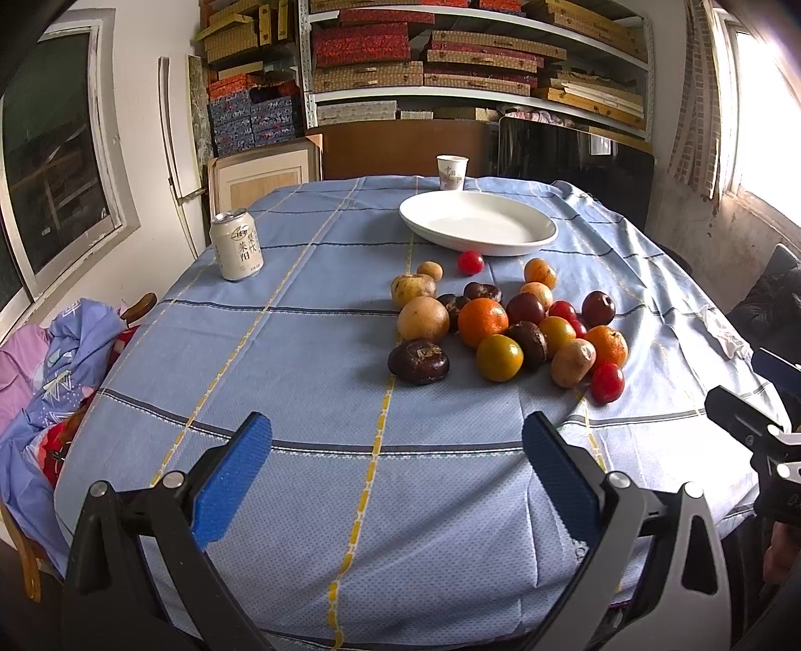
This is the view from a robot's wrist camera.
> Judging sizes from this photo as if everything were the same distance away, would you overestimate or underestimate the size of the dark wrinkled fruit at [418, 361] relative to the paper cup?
overestimate
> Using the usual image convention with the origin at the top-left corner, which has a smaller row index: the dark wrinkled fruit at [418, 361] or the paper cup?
the paper cup
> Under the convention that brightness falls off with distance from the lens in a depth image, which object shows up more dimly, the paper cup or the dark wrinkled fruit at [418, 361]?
the paper cup
